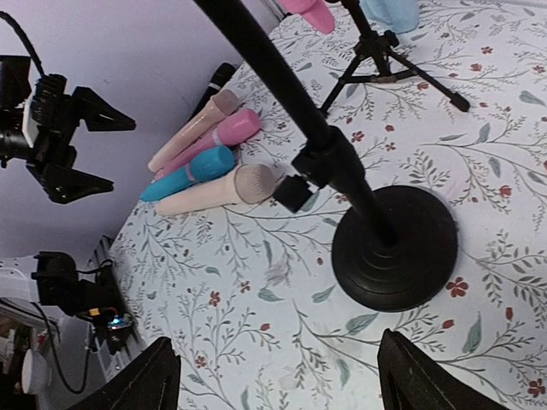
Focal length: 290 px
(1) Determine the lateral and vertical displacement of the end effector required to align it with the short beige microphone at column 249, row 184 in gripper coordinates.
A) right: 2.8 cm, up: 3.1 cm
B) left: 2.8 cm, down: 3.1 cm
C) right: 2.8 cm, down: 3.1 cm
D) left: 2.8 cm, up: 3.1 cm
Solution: B
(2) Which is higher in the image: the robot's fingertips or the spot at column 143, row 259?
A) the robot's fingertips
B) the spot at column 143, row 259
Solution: B
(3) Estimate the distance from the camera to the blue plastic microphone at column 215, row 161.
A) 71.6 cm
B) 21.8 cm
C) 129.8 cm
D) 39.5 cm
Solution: D
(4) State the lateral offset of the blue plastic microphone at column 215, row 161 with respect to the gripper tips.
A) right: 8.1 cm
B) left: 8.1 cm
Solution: B
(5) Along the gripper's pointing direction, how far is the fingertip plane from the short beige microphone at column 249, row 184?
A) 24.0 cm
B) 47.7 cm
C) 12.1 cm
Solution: A
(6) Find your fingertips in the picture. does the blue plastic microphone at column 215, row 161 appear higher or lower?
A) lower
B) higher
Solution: B
